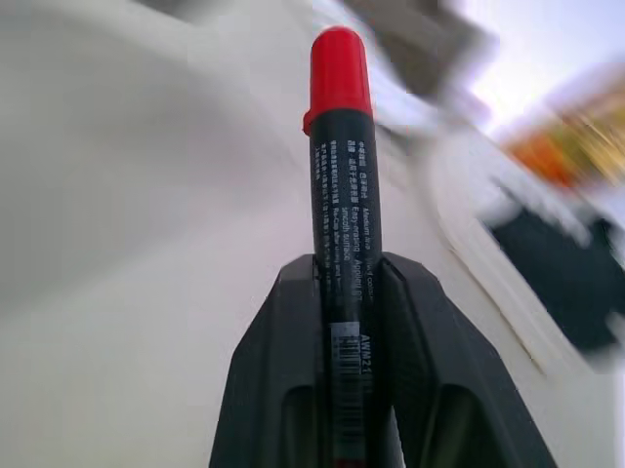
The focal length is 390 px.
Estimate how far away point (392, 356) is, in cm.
7.4
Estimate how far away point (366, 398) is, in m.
0.07
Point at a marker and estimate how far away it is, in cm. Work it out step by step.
Pixel: (339, 117)
Edge pixels: (315, 249), (380, 246)
Apparent size = sqrt((380 - 315)^2 + (249 - 246)^2) = 65 px
Physical size ≈ 1.5 cm
Distance = focal length * physical size / apparent size = 390 * 1.5 / 65 = 9.0 cm
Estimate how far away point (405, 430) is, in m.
0.07
